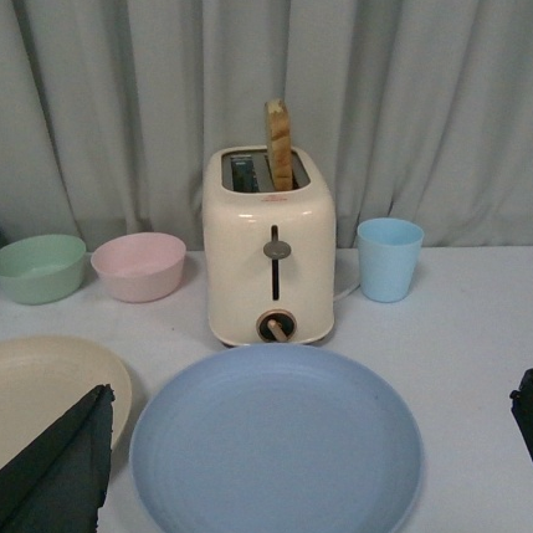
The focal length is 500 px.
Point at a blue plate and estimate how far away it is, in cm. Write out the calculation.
Pixel: (275, 455)
Endpoints: (131, 456), (421, 456)
Span in the image = 421 − 131 = 290 px
Actual span ≈ 22.0 cm
Distance from the camera = focal length × actual span / span in the image = 500 × 22.0 / 290 = 37.9 cm
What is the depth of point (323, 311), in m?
0.496
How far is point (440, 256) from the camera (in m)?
0.687
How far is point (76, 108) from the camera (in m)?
0.594
